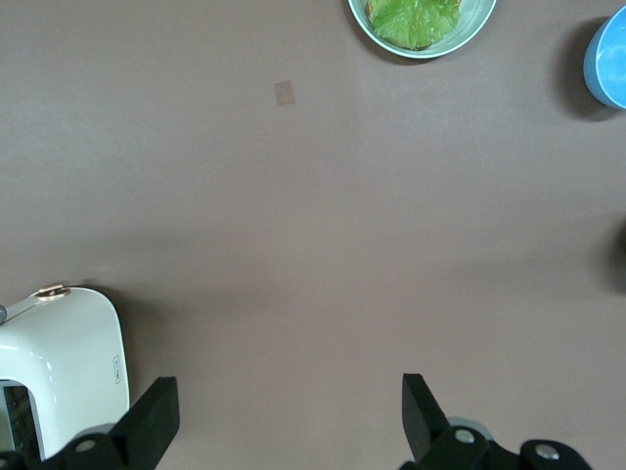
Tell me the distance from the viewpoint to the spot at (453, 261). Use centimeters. Close to 57 cm.
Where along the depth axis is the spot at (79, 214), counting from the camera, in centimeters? Roughly 53 cm from the viewpoint.
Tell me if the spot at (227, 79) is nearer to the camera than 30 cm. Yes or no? no
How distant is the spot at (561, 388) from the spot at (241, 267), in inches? ~22 in
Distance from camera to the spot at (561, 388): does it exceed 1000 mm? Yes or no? no
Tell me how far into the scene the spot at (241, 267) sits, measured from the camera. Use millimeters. About 556 mm.
